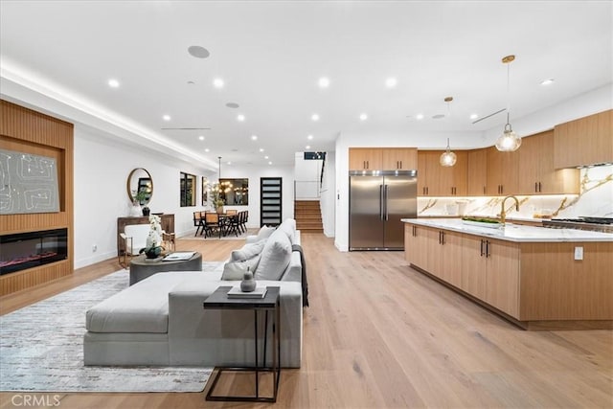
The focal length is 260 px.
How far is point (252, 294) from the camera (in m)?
1.820
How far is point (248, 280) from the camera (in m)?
1.854
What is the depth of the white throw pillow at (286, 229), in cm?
370.0
